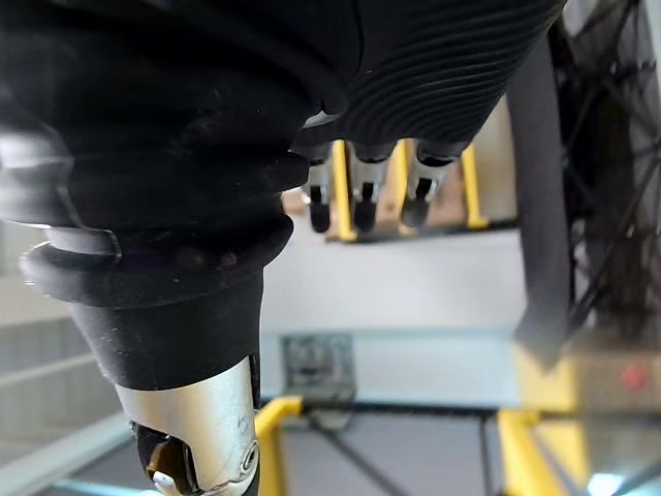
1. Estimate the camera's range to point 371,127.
7.8 centimetres.
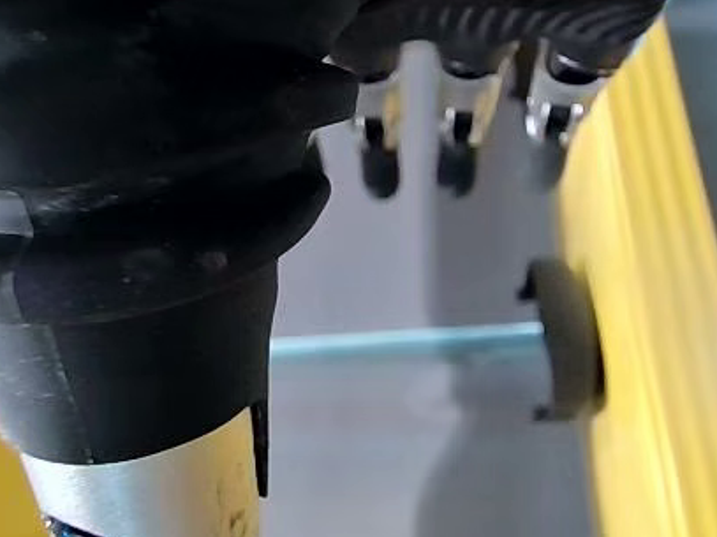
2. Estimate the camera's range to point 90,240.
5.6 centimetres.
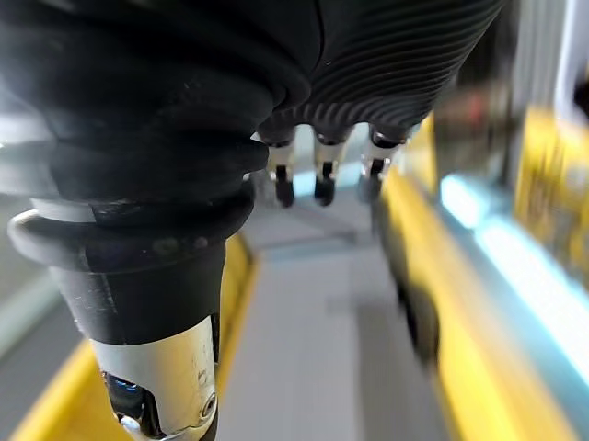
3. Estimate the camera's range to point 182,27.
4.1 centimetres.
